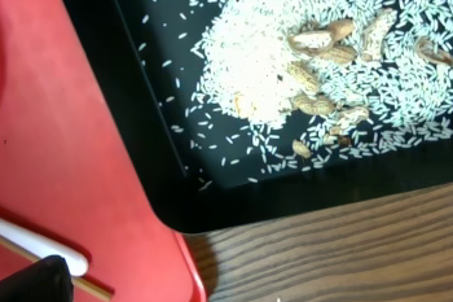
gripper tip distance to the red tray at 38,158: 28 centimetres
